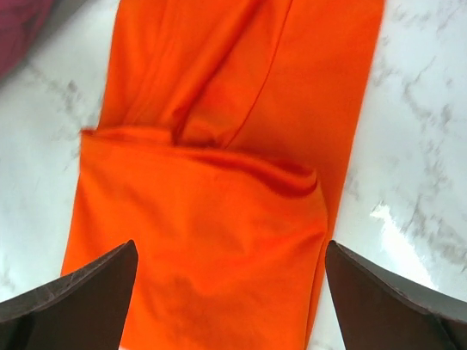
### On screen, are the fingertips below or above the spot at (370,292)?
above

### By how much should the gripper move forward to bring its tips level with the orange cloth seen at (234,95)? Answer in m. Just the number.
0.154

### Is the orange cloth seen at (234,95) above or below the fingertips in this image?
above

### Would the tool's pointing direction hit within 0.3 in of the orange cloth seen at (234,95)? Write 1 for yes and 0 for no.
0

